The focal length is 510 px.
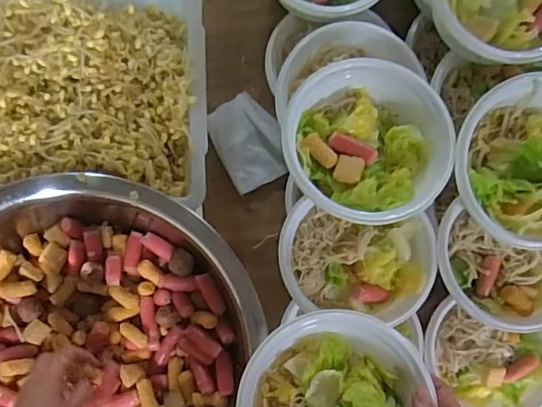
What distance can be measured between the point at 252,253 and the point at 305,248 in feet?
0.485

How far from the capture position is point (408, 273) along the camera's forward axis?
56.9 cm

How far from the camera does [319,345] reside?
44.1cm

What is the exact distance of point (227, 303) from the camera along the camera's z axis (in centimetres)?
55.7

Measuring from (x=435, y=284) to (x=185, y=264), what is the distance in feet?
0.914

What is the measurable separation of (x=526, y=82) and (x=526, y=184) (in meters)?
0.099

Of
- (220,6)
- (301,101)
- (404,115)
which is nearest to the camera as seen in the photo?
(301,101)

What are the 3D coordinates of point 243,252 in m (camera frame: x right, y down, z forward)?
(-0.038, 0.070, 0.692)

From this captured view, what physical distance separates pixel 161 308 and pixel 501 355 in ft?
1.341

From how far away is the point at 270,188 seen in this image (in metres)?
0.705

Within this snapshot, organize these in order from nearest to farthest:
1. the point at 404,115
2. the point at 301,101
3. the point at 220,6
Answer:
the point at 301,101 < the point at 404,115 < the point at 220,6

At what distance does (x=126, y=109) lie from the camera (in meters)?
0.607

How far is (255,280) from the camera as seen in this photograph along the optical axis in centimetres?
69.4

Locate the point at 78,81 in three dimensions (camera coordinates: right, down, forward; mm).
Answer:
(-223, -135, 612)

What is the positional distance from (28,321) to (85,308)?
6.4 cm

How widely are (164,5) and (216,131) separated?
0.158m

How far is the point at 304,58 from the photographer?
60.7cm

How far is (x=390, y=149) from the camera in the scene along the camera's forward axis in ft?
1.802

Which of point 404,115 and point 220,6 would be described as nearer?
point 404,115

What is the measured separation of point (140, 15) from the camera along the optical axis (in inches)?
25.56

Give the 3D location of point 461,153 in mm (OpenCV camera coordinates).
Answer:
(185, -44, 528)

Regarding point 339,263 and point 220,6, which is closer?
point 339,263
